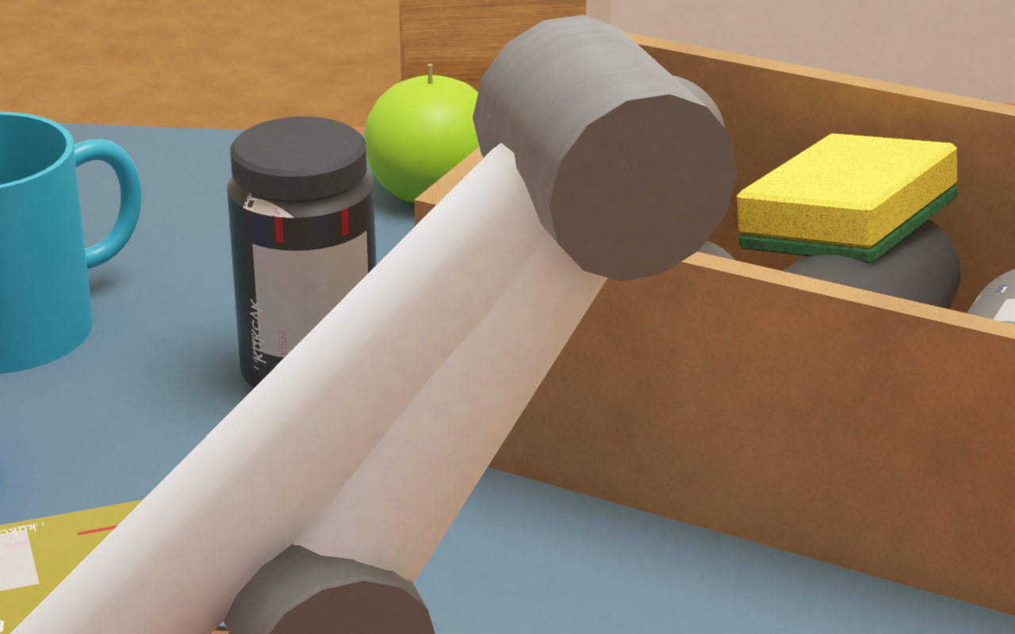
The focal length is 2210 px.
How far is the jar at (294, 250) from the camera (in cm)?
96.7
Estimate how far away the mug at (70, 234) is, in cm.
102.3
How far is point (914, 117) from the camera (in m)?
0.990
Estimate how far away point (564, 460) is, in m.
0.923
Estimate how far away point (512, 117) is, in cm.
59.8
